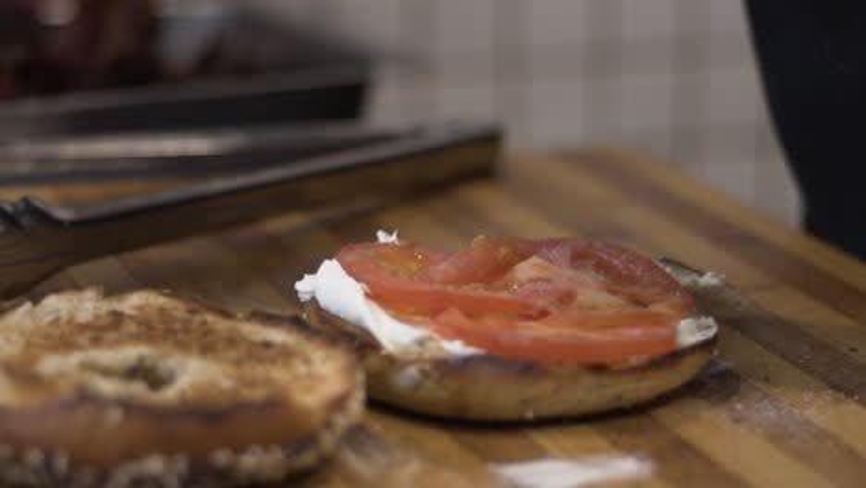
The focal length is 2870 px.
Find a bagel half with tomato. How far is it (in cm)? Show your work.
Position in the image: (511, 326)
Opposite edges: (304, 307), (715, 341)
Span in the image = √((715 − 304)² + (341 − 307)²) = 412 px
Physical span ≈ 10.8 cm
Distance from the camera = focal length × physical span / span in the image = 2870 × 10.8 / 412 = 75.2 cm
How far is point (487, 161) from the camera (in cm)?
103.3
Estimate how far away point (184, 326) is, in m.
0.74
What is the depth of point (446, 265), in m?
0.78
